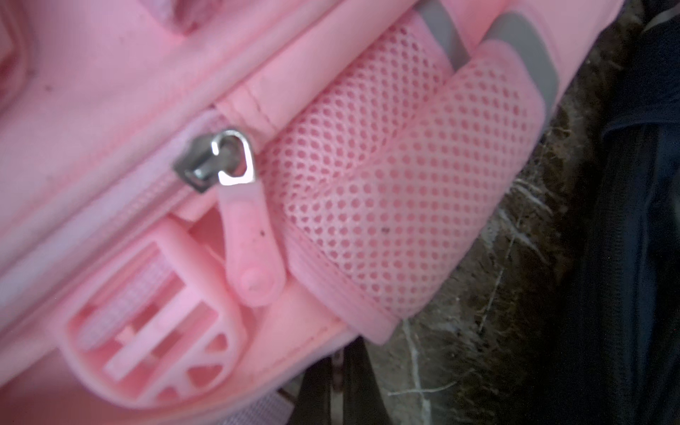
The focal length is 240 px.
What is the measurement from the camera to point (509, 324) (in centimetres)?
12.2

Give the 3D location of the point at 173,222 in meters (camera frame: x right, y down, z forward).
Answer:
(-0.039, 0.002, 0.056)

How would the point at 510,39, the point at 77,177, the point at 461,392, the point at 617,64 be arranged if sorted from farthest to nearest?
the point at 617,64, the point at 461,392, the point at 510,39, the point at 77,177

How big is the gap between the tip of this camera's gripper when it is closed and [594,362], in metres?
0.10

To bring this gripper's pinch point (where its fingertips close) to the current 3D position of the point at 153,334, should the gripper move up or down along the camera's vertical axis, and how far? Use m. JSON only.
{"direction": "up", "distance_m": 0.025}

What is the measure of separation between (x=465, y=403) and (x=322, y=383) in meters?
0.09

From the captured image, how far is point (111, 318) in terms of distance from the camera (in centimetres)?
5.3

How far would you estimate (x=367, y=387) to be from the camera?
0.217 feet

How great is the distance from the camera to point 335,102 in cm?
6.2

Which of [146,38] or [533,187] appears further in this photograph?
[533,187]

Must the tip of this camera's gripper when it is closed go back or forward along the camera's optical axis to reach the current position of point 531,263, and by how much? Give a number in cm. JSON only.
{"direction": "forward", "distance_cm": 3.1}

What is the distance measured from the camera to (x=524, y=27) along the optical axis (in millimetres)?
68

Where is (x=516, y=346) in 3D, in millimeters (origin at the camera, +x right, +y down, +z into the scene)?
(92, 65, 123)

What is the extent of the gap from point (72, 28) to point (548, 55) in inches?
4.66

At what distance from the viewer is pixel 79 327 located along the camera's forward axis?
0.174 ft

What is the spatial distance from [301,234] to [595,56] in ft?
0.67

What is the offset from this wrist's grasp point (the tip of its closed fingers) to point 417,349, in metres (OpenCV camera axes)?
(0.036, 0.009, 0.016)

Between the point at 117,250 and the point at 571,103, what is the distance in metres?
0.21

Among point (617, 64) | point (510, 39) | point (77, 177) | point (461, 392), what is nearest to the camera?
point (77, 177)

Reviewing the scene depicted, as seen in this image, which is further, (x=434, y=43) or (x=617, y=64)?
(x=617, y=64)

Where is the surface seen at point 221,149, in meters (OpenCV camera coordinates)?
(-0.025, -0.013, 0.052)

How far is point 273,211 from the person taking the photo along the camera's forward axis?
5.9 cm

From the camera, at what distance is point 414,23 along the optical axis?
0.07 m

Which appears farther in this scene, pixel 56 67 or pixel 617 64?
pixel 617 64

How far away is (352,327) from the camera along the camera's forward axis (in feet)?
0.20

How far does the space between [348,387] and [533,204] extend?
130mm

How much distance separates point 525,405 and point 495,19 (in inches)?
6.42
